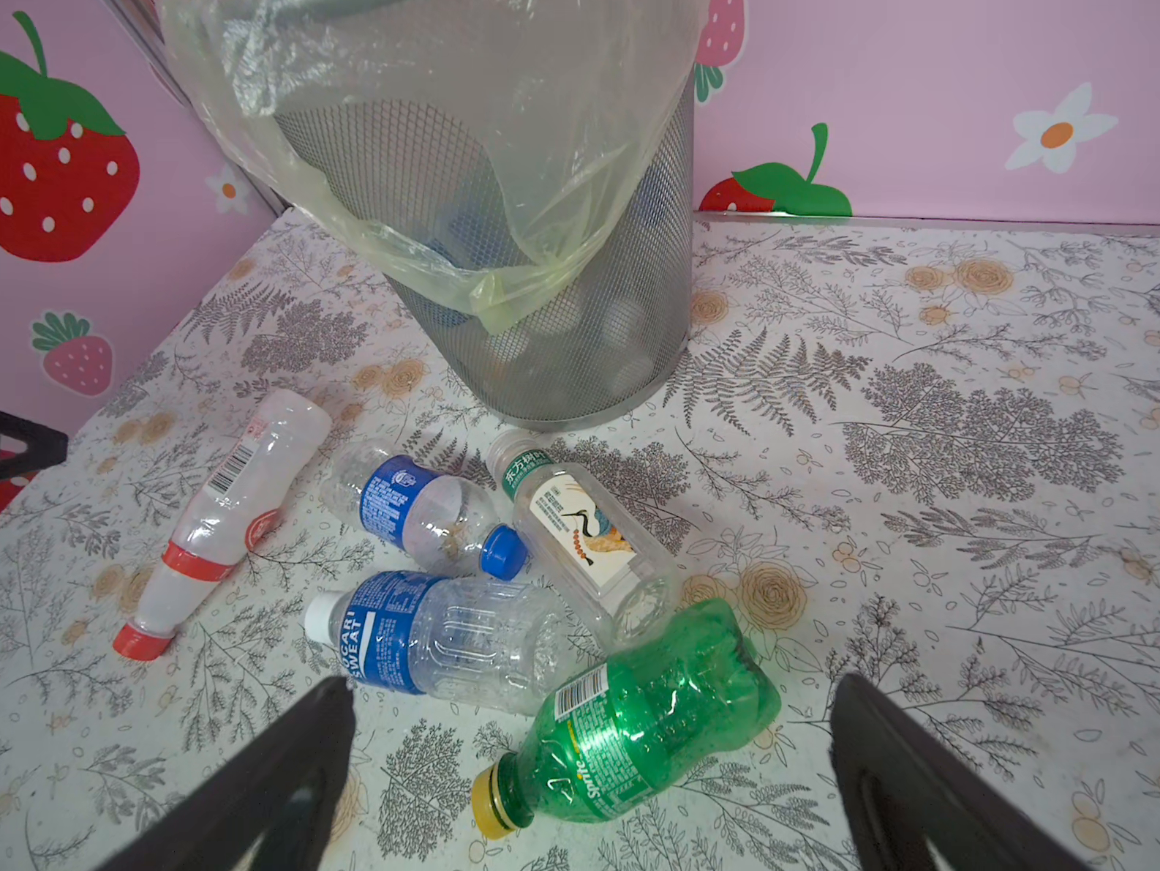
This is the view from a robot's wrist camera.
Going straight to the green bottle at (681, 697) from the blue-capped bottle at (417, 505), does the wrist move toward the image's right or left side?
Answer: right
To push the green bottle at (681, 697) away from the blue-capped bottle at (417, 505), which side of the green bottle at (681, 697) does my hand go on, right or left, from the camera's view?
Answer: left
